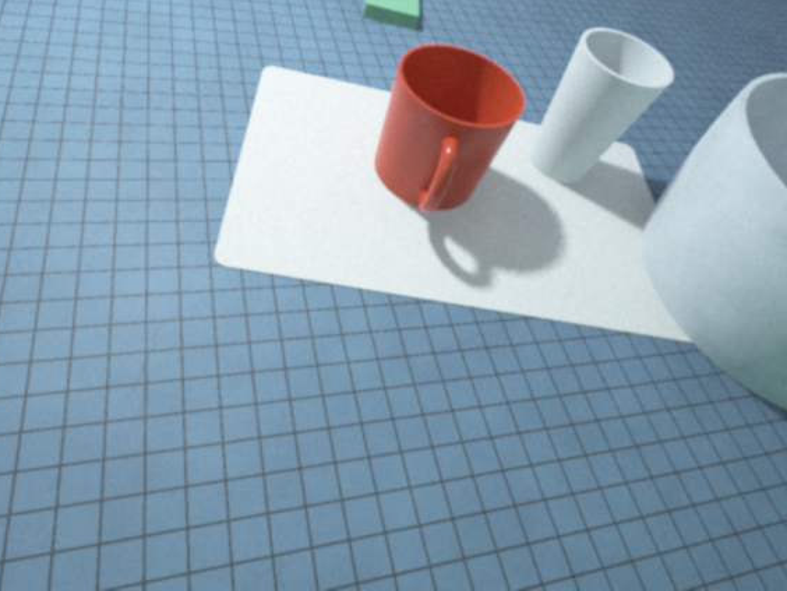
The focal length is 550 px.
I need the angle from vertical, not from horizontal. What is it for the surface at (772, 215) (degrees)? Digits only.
1

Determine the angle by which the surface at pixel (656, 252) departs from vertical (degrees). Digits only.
10

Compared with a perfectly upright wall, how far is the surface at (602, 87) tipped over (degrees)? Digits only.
6

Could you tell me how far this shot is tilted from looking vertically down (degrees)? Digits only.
37

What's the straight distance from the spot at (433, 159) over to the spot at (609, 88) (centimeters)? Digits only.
13.2

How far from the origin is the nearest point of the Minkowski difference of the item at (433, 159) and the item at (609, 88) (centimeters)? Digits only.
4.9

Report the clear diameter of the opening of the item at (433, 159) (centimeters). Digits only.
8.2

